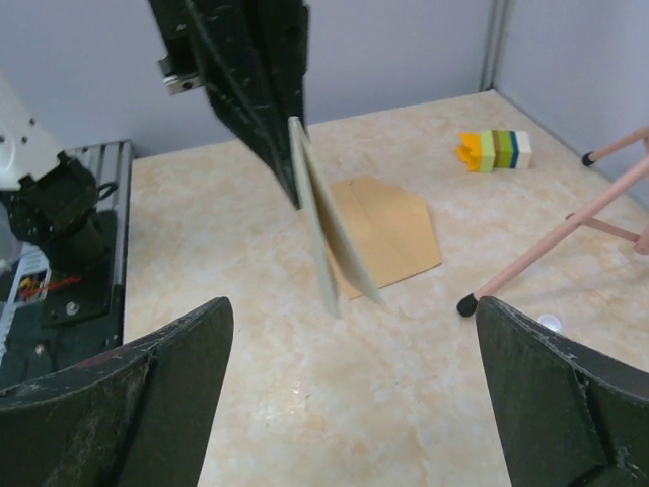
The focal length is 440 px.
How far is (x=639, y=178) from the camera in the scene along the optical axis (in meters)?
0.378

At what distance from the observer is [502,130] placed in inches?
27.26

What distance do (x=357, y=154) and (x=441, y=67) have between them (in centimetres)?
32.0

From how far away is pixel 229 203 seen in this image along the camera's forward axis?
0.668 metres

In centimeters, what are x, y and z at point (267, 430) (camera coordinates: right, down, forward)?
(-5.2, 17.5, 41.5)

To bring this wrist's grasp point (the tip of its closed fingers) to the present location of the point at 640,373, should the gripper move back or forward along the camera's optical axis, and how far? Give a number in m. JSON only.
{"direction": "back", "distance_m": 0.068}

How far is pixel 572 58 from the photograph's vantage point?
691mm

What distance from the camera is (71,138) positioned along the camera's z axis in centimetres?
80.0

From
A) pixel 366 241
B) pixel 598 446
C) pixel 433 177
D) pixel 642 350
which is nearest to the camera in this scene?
pixel 598 446

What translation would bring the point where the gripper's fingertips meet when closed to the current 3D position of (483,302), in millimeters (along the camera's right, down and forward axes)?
(41, -2, -10)

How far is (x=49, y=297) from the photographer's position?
54.7 cm

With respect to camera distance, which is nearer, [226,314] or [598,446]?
[598,446]

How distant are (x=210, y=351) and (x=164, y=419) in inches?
1.17

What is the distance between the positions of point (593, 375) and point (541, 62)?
0.843 meters

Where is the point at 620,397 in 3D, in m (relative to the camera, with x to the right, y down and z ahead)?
(0.047, 0.025, 0.065)

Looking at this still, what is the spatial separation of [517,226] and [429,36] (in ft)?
1.507

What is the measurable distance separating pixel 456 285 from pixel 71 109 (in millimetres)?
687

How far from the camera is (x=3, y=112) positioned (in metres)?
0.442

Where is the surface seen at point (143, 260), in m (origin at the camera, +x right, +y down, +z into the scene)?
(-0.235, 0.022, 0.597)

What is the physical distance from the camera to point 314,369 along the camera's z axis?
45.5cm

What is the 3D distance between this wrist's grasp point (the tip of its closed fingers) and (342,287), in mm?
383

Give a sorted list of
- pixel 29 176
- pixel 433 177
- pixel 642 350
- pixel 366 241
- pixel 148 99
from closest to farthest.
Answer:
pixel 642 350
pixel 29 176
pixel 366 241
pixel 433 177
pixel 148 99

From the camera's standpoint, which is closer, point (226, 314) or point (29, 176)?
point (226, 314)

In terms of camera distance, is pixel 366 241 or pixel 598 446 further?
pixel 366 241

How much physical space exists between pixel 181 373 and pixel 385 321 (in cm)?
40.0

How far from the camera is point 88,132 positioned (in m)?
0.800

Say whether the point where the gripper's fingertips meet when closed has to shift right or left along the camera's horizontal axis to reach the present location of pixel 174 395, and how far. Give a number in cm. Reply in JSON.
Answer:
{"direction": "left", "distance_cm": 4.5}
